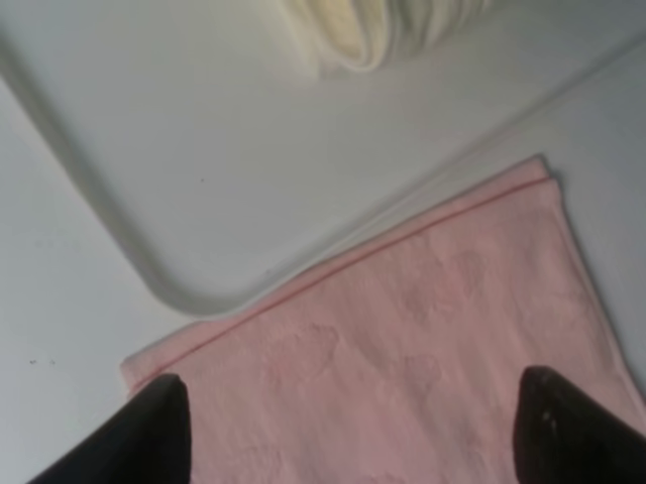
What's the z-distance of the pink towel at [424, 334] from the camera?

32.1 cm

Could you check if the spot at pixel [375, 67] is closer to the camera than 60 cm? (yes/no)

yes

Now find how far the spot at pixel [111, 362] is from the spot at pixel [474, 188].

20.5 cm

